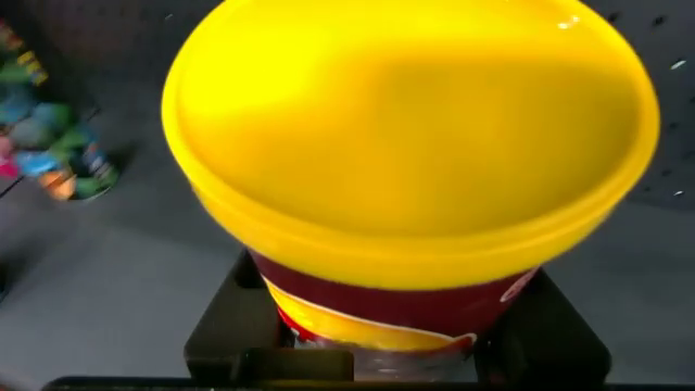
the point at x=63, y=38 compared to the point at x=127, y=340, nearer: The point at x=127, y=340
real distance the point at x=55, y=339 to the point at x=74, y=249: 8.5cm
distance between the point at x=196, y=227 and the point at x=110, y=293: 8.5cm
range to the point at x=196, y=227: 33.6cm
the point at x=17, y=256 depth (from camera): 32.2cm
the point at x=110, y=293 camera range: 29.4cm
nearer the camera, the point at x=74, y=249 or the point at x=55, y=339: The point at x=55, y=339
